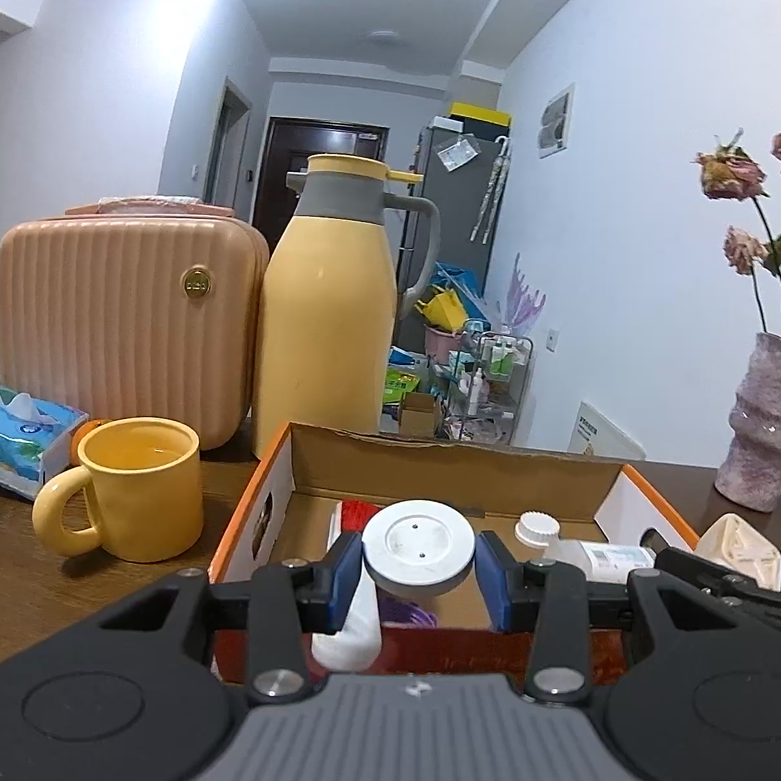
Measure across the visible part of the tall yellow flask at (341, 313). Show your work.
Real size: about 13.6 cm
Endpoints: (260, 295), (395, 326)
Apparent size = sqrt((395 - 260)^2 + (326 - 295)^2) = 139 px
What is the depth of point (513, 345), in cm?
203.7
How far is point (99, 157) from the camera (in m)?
1.929
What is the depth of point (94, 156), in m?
1.919
